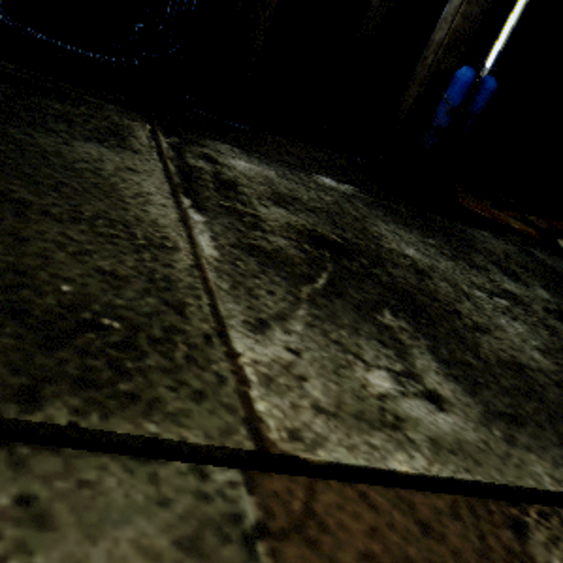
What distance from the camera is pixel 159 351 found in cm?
211

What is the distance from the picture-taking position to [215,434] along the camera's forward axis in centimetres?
183

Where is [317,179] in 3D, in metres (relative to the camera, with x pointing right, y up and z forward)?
(0.31, 0.92, 5.72)

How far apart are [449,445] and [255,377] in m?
0.82

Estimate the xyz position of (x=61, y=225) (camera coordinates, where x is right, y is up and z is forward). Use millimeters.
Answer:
(-999, 245, 2689)

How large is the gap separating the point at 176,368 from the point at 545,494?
151 centimetres

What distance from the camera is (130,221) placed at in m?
3.05

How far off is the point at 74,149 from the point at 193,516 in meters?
2.81

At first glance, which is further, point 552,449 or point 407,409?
point 552,449

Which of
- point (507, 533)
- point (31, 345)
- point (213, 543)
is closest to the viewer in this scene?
point (213, 543)

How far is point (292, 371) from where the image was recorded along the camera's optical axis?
2363 millimetres

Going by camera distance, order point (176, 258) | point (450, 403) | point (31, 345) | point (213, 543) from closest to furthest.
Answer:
point (213, 543) < point (31, 345) < point (450, 403) < point (176, 258)

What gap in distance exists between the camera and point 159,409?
1819 mm

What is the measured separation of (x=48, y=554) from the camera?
1230 millimetres

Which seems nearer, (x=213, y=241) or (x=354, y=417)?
(x=354, y=417)

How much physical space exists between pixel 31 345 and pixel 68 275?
20.7 inches

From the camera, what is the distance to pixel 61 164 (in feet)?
11.0

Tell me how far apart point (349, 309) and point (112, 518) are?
2.00m

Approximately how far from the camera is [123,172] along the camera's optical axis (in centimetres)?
368

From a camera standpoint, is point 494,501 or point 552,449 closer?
point 494,501

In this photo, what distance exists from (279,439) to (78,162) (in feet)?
7.56

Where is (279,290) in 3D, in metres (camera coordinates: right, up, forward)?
(-0.02, -0.06, 3.03)

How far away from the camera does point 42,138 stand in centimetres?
364
